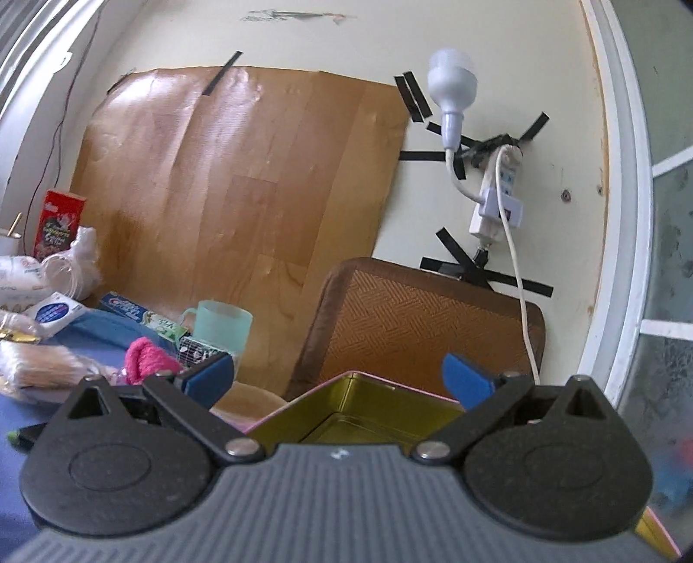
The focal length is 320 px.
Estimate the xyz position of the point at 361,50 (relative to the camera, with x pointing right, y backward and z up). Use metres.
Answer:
(0.047, -0.513, 0.441)

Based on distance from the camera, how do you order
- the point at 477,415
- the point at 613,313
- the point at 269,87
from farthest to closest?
the point at 269,87 > the point at 613,313 > the point at 477,415

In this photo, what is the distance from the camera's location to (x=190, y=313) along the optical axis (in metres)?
0.416

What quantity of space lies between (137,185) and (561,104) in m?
0.881

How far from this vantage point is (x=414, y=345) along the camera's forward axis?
0.438m

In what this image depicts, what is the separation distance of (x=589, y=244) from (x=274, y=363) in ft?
1.903

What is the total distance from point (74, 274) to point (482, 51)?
2.795 feet

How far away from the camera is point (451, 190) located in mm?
478

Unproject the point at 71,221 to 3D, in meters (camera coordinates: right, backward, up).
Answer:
(-0.500, -0.449, 0.106)

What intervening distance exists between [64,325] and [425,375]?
0.494 m

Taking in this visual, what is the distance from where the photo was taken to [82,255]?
0.426 meters

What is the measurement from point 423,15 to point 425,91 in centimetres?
23.2

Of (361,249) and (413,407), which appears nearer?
(413,407)

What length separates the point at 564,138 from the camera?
457 millimetres

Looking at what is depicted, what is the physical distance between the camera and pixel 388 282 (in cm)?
45.7

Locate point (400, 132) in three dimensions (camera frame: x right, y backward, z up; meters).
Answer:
(0.105, -0.489, 0.240)

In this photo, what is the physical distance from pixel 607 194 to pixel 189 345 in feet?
2.428

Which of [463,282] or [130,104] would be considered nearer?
[463,282]

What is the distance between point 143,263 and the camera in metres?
0.544

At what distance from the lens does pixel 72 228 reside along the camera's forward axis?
453 millimetres

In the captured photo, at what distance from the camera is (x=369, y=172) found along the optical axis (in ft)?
1.600

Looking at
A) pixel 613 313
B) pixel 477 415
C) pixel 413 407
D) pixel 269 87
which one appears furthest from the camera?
pixel 269 87

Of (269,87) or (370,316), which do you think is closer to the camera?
(370,316)
